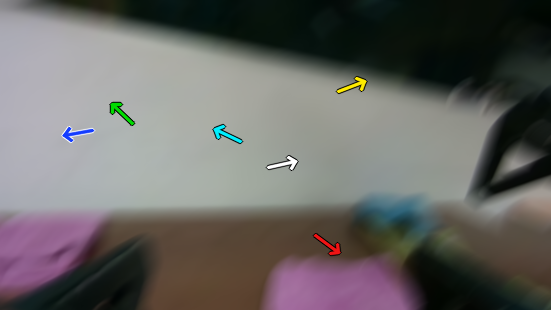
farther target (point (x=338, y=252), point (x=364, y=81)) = point (x=364, y=81)
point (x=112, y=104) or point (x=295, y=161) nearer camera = point (x=112, y=104)
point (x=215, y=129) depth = 64 cm
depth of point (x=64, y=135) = 54 cm
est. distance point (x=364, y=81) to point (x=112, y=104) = 61 cm
